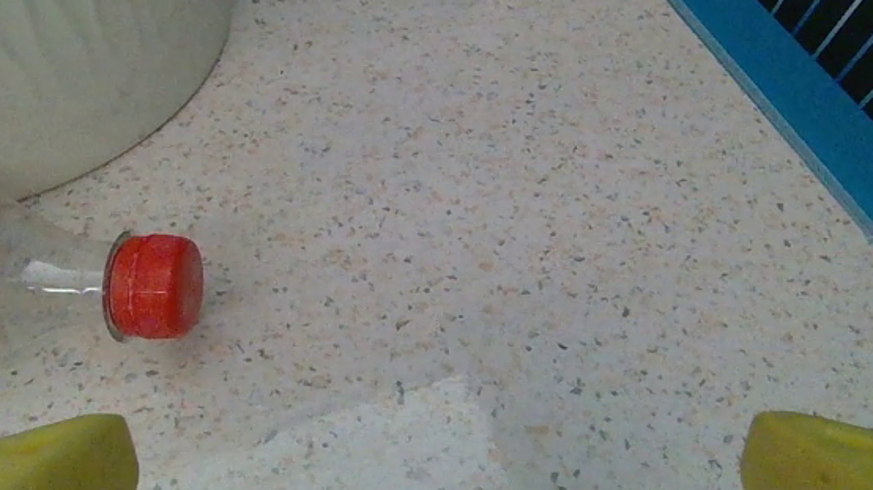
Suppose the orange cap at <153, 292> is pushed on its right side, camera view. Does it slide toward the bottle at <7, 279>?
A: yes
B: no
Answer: A
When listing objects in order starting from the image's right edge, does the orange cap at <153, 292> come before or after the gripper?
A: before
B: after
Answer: B
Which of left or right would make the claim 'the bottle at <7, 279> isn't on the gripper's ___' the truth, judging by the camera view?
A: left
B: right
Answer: B
